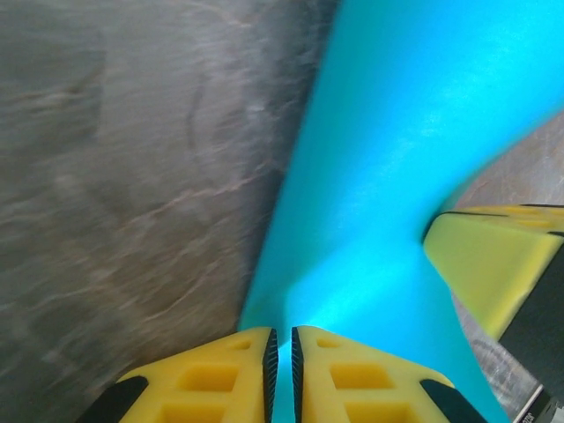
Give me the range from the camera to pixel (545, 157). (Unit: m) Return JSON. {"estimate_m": 0.180}
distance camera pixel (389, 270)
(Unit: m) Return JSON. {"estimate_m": 0.117}
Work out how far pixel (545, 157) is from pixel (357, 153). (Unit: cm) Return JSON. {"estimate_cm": 15.1}
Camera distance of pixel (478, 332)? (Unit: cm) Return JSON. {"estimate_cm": 19.6}
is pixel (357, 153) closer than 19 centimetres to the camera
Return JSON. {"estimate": true}
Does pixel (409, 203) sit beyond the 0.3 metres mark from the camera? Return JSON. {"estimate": false}
